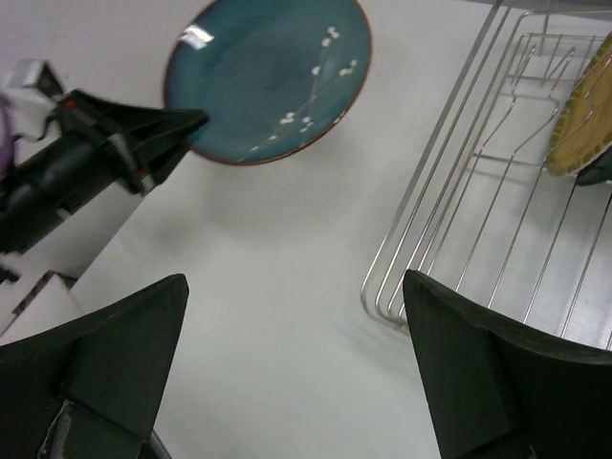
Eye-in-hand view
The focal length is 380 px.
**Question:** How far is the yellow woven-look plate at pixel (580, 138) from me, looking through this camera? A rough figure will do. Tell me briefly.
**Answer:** Maybe 31cm.

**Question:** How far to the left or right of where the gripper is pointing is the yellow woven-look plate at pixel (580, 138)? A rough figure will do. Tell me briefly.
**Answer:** Estimate: 23cm to the right.

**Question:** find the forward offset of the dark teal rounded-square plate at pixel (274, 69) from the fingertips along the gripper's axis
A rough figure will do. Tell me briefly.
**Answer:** Something like 27cm.

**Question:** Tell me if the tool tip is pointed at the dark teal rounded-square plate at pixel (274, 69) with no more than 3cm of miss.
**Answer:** No

